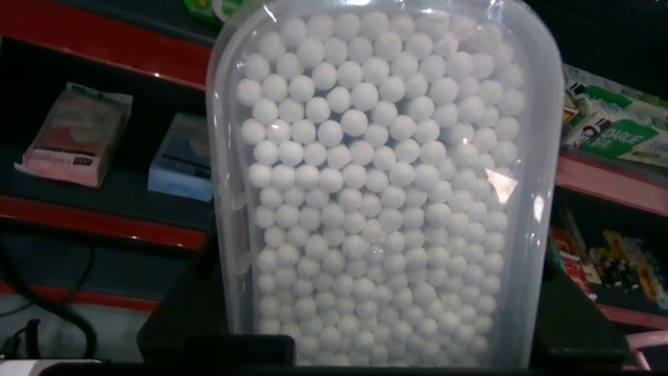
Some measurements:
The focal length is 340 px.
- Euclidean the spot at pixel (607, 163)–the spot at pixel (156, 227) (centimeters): 70.7
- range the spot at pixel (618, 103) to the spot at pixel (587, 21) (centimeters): 26.9
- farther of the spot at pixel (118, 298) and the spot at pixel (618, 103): spot at pixel (118, 298)
